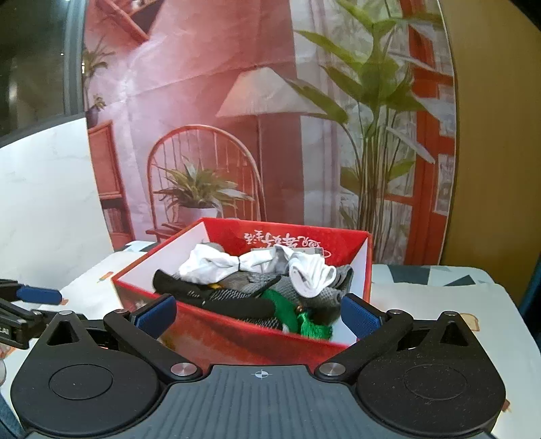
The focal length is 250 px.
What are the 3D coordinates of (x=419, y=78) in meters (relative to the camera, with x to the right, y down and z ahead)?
(0.372, -0.369, 0.416)

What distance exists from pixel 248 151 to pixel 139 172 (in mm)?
436

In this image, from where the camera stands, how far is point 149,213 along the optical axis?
2.876 feet

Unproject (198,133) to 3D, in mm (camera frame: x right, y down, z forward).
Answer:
(-179, -297, 676)

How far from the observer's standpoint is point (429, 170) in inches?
19.84

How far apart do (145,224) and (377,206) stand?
804mm

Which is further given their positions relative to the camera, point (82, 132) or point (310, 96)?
point (82, 132)

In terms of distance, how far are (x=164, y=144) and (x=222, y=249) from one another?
47.5 centimetres

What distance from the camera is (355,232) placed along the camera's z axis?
373 mm

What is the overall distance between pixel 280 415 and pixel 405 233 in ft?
2.18

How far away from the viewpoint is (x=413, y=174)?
0.52m

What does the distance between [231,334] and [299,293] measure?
0.10 m

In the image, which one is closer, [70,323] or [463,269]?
[70,323]

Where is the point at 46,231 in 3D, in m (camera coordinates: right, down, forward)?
(-1.096, -0.026, 0.951)

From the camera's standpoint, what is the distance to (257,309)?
243mm

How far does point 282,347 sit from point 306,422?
0.18 meters

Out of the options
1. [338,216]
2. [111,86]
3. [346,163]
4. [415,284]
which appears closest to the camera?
[415,284]

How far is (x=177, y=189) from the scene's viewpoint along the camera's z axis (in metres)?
0.79

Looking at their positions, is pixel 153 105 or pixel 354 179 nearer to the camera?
pixel 354 179

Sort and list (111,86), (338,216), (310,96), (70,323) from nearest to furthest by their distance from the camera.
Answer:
(70,323)
(310,96)
(338,216)
(111,86)

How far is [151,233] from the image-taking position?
3.000 ft

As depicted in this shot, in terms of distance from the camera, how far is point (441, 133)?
453 mm

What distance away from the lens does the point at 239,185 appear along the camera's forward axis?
70.5 centimetres
